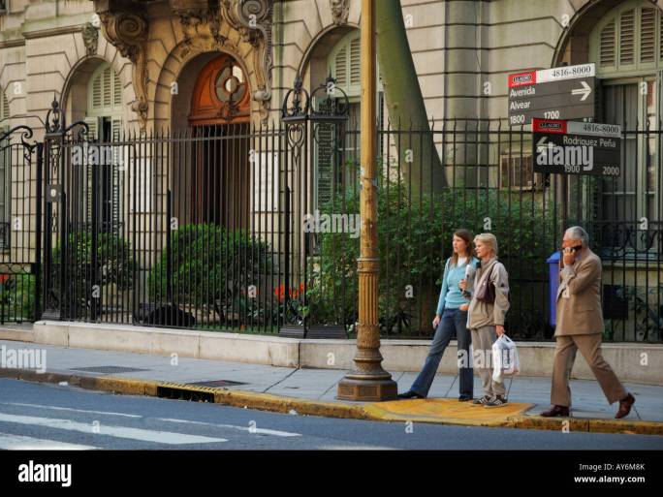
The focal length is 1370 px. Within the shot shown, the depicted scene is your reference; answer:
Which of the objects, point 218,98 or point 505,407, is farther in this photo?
point 218,98

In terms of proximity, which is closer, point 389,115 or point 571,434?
point 571,434

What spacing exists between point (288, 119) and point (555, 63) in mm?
6267

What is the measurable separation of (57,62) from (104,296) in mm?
11316

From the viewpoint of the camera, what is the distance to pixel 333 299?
57.8 ft

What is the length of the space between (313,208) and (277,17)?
8.43m

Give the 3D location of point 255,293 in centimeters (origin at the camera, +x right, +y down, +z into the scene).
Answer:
(-103, 60, 1852)

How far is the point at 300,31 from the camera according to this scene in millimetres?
25453

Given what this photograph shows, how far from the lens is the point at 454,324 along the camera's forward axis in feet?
47.8

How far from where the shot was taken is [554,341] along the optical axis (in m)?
16.9

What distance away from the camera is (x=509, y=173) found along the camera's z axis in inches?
682

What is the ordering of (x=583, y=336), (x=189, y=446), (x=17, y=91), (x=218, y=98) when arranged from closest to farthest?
1. (x=189, y=446)
2. (x=583, y=336)
3. (x=218, y=98)
4. (x=17, y=91)

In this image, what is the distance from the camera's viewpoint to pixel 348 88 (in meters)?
25.3

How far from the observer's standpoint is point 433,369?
1453 cm

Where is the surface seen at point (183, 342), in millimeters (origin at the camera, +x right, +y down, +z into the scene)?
(-2034, 1294, 18844)

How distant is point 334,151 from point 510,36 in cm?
670

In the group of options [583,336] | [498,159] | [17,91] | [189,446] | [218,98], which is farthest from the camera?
[17,91]

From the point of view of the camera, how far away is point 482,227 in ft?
57.4

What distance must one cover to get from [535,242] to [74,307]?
24.9 feet

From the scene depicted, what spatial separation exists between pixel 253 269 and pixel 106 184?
467 cm

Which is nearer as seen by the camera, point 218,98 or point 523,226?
point 523,226

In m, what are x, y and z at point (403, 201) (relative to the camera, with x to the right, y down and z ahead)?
(0.95, -0.61, 18.09)

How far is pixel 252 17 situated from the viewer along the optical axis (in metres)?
25.8
